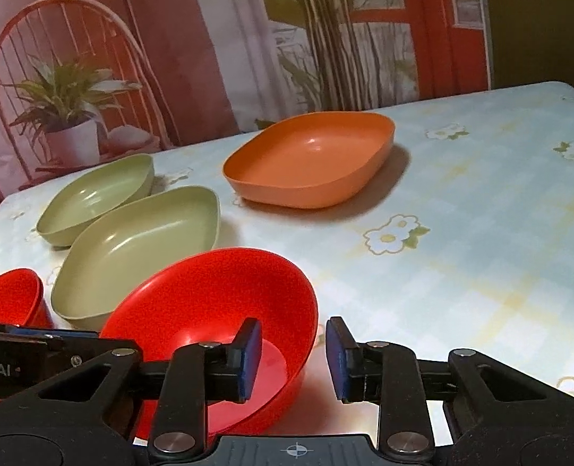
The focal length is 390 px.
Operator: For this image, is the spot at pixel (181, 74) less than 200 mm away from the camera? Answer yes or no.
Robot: No
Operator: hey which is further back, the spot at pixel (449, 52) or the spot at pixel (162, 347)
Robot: The spot at pixel (449, 52)
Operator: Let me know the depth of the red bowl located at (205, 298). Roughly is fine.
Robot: 204 mm
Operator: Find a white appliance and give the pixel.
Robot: No white appliance in view
